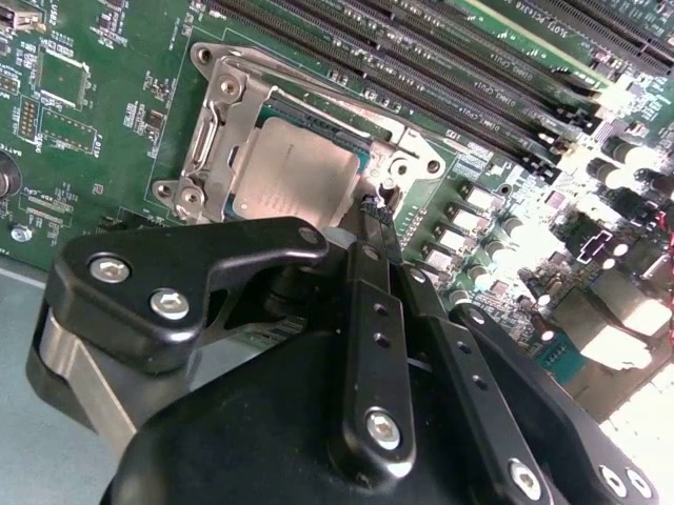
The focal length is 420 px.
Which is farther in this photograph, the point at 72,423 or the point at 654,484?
the point at 72,423

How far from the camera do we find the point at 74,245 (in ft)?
0.236

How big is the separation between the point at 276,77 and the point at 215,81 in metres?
0.022

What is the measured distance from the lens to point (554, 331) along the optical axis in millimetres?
191

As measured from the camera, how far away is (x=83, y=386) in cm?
7.0

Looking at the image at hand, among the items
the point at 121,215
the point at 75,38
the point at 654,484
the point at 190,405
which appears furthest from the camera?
the point at 121,215

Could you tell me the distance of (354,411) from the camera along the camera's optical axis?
0.210 ft

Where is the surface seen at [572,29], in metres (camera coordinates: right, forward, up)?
(0.080, 0.140, 0.075)

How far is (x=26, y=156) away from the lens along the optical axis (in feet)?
0.539

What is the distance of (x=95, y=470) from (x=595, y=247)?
0.202m

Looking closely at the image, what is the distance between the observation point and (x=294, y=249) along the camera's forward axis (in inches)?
4.16

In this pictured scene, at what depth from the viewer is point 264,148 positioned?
15.4 cm

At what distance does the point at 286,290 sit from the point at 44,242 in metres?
0.139

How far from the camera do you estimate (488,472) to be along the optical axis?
0.064 metres

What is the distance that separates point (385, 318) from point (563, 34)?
0.122 meters

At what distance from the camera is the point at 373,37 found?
14.0 cm

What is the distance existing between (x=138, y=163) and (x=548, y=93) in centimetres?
15.7

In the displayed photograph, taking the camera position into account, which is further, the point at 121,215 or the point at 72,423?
the point at 121,215

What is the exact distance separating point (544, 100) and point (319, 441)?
142 millimetres

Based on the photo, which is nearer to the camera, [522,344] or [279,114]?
[279,114]

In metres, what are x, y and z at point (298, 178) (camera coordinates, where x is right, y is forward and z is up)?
(-0.014, 0.159, 0.027)

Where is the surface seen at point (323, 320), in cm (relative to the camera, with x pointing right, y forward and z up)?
(-0.3, 10.4, -1.8)

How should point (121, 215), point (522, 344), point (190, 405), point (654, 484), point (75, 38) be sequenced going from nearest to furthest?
1. point (190, 405)
2. point (654, 484)
3. point (75, 38)
4. point (121, 215)
5. point (522, 344)
